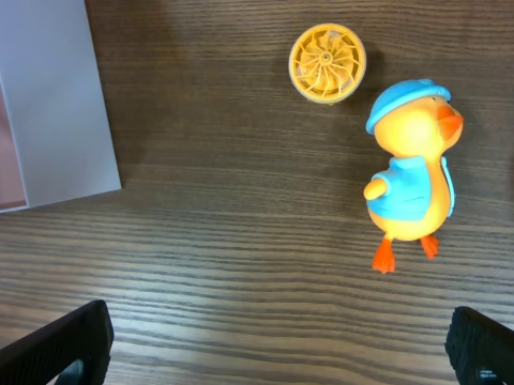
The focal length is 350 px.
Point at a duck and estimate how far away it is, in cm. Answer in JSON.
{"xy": [413, 124], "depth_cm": 20.6}
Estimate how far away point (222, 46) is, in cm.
26.5
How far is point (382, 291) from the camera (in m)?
0.272
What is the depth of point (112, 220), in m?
0.299
